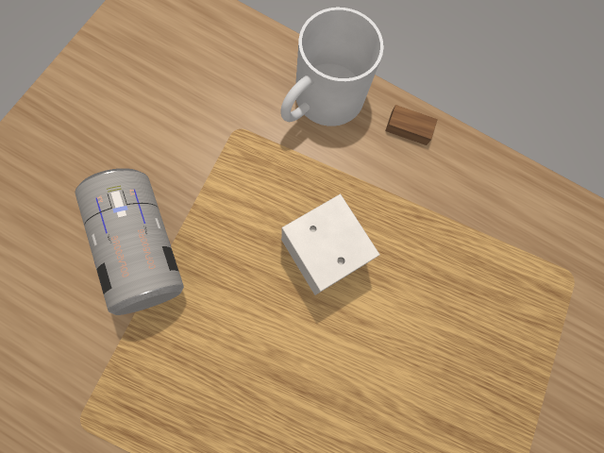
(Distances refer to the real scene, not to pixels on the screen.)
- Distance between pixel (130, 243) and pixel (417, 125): 31.5 cm
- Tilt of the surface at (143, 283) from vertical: 73°
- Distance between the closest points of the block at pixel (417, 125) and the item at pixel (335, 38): 3.3 cm
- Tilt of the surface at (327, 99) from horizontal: 90°
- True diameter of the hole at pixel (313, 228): 0.6 cm
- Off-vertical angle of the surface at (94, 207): 70°
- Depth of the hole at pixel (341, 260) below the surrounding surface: 0.8 cm
